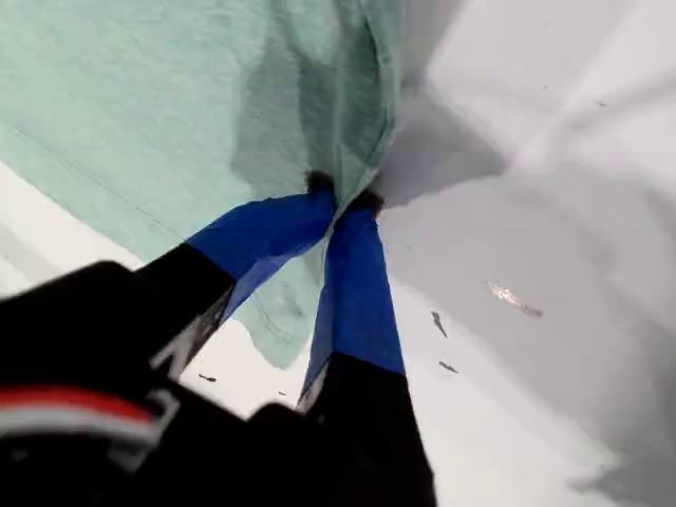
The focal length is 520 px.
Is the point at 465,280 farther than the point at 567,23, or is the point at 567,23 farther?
the point at 465,280

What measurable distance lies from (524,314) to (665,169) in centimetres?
5.9

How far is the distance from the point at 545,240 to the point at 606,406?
0.06 metres

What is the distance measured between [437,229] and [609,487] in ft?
0.37

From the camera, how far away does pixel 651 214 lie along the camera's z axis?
12.3 centimetres

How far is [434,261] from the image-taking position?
0.16 m

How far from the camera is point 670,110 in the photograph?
107mm

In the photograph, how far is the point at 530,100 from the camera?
0.393 ft

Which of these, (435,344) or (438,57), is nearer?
(438,57)

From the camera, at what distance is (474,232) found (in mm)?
149

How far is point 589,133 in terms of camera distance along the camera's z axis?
0.387 ft

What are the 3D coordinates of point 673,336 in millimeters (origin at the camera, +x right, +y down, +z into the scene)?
(91, 22, 141)

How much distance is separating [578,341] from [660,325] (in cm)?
2.2

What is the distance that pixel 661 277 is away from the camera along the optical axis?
5.20 inches

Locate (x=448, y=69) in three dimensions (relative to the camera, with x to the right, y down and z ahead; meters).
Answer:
(0.027, -0.044, 0.124)

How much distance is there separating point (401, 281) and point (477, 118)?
65 millimetres

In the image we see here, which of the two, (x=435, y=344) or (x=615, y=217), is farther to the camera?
(x=435, y=344)

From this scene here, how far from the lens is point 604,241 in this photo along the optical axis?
0.13 metres

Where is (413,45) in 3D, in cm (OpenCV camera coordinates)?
(1.9, -5.0, 12.5)

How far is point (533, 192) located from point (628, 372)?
6.5 cm

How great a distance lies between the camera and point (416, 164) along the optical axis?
5.71 inches
